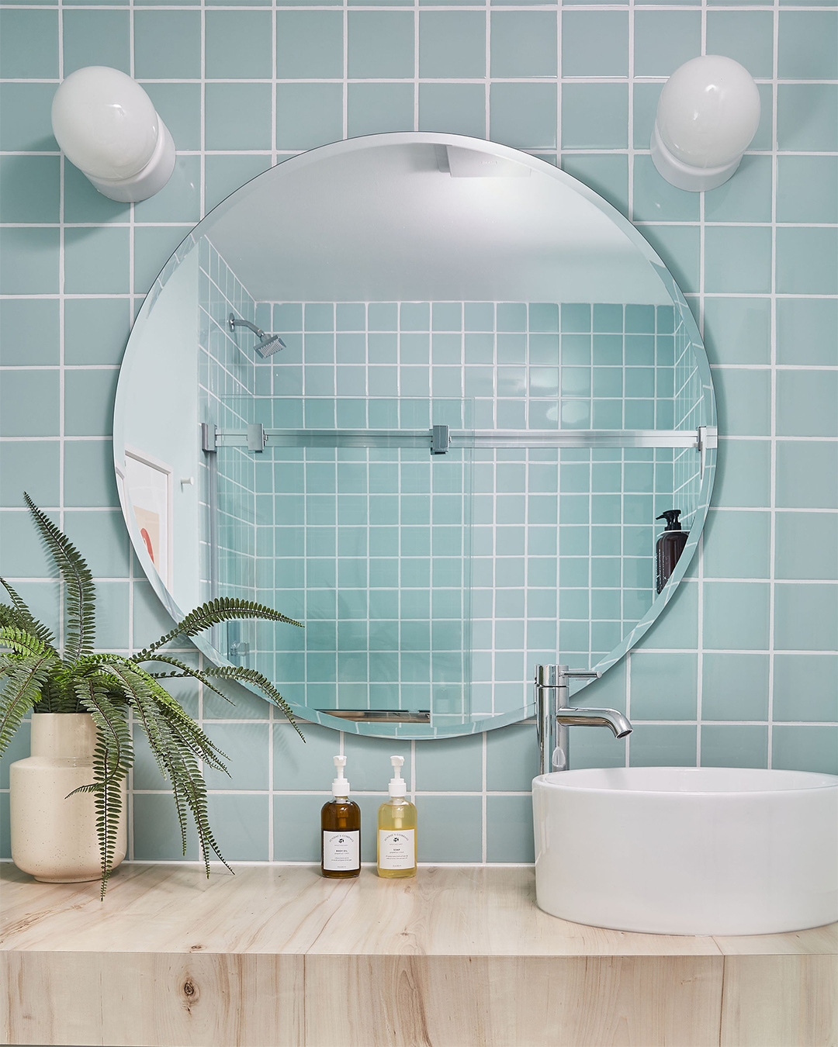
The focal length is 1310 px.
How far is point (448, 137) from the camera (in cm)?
197.3
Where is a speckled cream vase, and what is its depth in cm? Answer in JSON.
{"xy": [50, 803], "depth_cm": 180.2}
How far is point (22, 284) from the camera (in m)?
2.01
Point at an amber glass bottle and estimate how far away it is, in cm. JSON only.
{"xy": [341, 831], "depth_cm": 186.8}
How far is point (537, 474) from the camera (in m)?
1.96
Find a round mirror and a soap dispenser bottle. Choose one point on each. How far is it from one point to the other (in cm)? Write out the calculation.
Round mirror: at (416, 430), depth ≈ 196.7 cm
Soap dispenser bottle: at (397, 829), depth ≈ 187.4 cm
Difference across the image ≈ 57.8 cm
Depth difference = 196.7 - 187.4 = 9.3 cm
Straight-line distance = sqrt(difference across the image^2 + depth difference^2) = sqrt(57.8^2 + 9.3^2) = 58.5 cm
